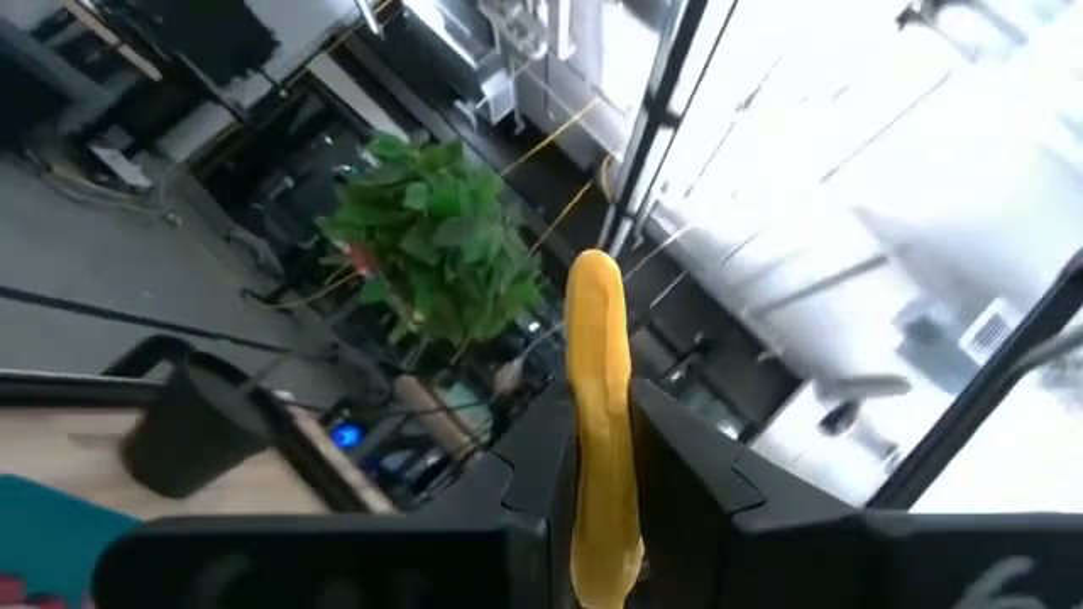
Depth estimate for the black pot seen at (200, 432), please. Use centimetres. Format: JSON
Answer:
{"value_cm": 48.6}
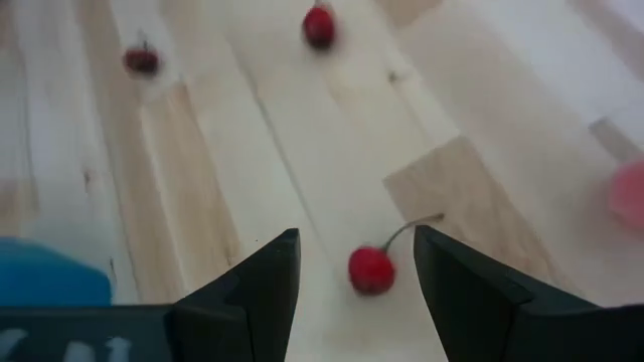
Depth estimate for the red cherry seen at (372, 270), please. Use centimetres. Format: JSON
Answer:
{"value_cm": 14.1}
